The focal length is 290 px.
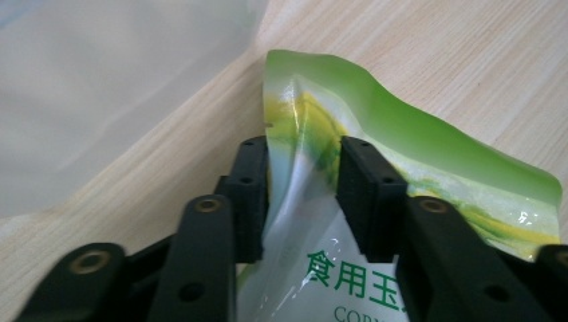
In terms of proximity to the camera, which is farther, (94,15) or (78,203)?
(78,203)

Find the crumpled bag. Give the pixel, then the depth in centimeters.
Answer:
(417, 141), 12.6 centimeters

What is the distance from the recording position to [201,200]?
74 millimetres

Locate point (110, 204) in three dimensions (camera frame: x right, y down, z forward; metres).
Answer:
(-0.072, 0.018, 0.119)

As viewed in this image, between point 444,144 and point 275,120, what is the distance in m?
0.083

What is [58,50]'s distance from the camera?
49 millimetres

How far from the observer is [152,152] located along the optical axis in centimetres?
12.5

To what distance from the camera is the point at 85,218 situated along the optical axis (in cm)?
11.7

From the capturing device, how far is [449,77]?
0.513 feet

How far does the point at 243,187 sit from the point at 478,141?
137mm

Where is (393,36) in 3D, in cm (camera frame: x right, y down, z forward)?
(5.8, -6.6, 15.5)

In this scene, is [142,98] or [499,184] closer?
[142,98]

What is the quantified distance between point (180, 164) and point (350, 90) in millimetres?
77

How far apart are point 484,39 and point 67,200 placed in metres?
0.224

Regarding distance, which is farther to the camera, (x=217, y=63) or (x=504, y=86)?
(x=504, y=86)

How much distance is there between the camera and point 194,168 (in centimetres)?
12.7

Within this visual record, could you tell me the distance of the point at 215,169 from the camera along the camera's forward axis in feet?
0.421

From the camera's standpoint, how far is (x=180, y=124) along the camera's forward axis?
0.423 ft
